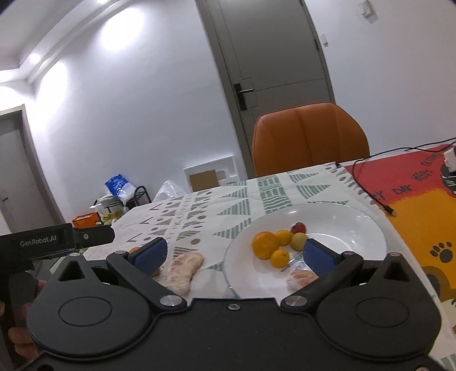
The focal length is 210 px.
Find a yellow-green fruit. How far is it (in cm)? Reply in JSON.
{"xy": [299, 239], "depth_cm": 27.2}
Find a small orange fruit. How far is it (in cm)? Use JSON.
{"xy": [265, 242], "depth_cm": 27.5}
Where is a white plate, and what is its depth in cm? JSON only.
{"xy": [342, 228], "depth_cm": 27.0}
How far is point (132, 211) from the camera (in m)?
0.64
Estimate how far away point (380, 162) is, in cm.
46.7
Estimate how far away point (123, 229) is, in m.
0.52
